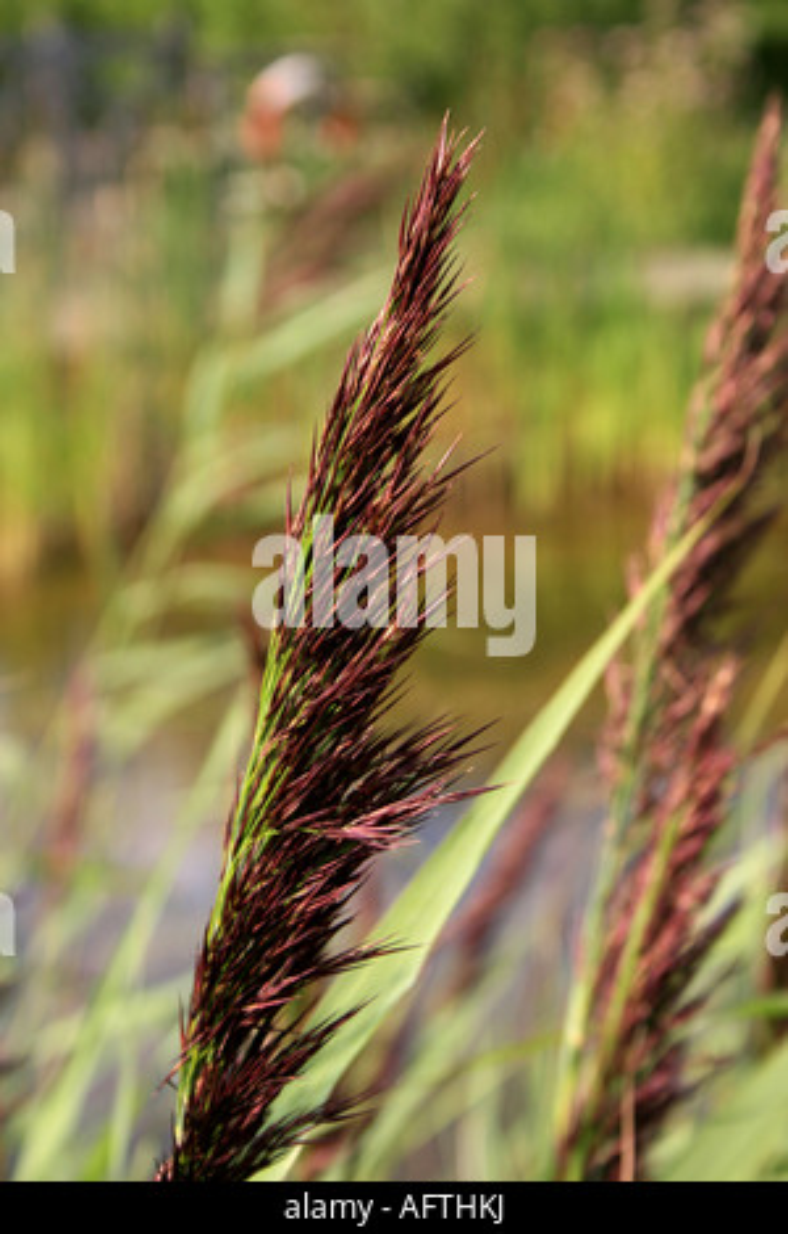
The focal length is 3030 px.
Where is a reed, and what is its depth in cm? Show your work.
Location: (324, 733)
Endpoints: (229, 1174), (450, 143)
Apparent size = √((450 − 229)² + (1174 − 143)²) = 1054 px
Real size ≈ 22.0 cm
Distance = focal length × real size / apparent size = 3030 × 22.0 / 1054 = 63.2 cm
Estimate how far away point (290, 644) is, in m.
0.63
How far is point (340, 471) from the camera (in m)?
0.62
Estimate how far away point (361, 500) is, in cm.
62.1
